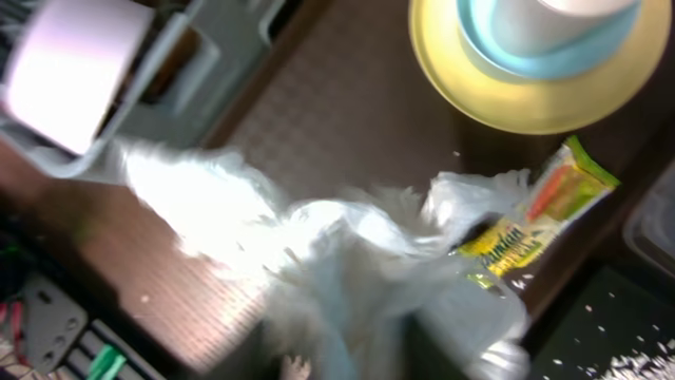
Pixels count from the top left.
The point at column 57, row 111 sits 21.3 cm from the camera.
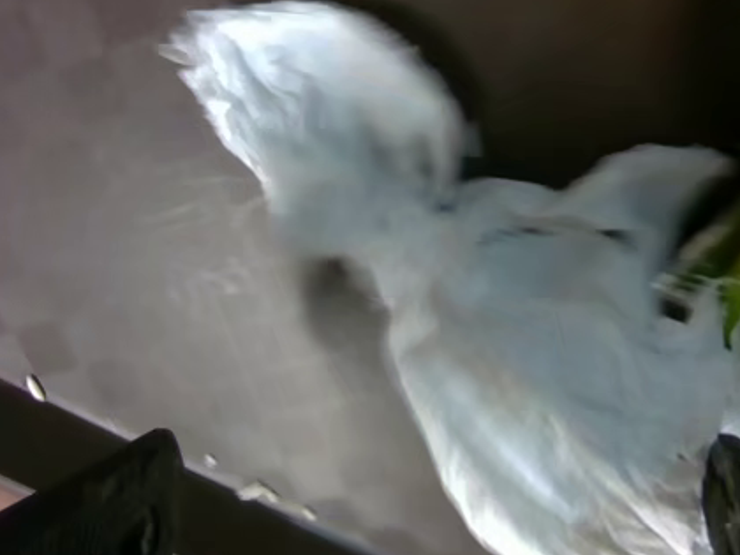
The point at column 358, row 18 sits 11.0 cm from the camera.
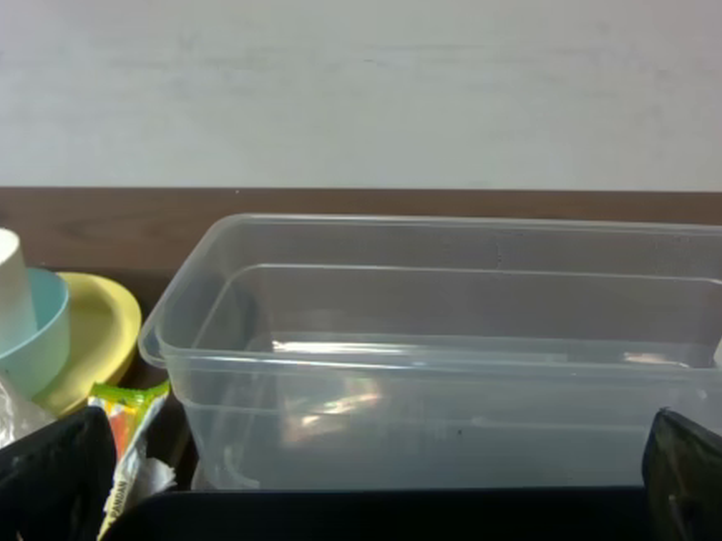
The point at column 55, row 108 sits 59.7 cm from the camera.
